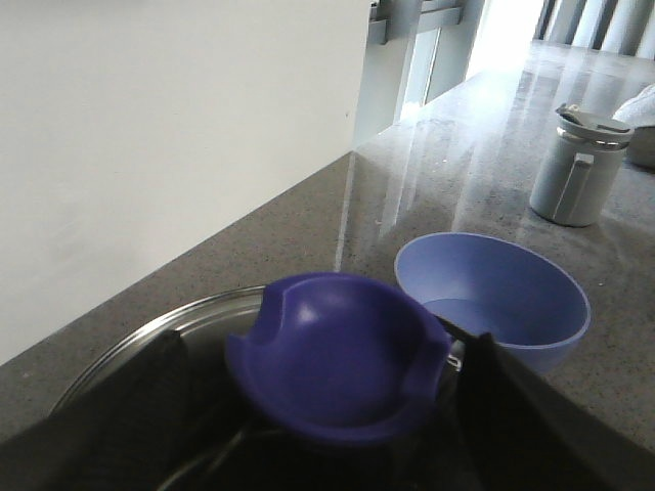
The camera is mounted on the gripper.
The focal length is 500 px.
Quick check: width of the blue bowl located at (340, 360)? Close to 5.1 cm.
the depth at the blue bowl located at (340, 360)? The camera is 13.4 cm from the blue bowl located at (340, 360).
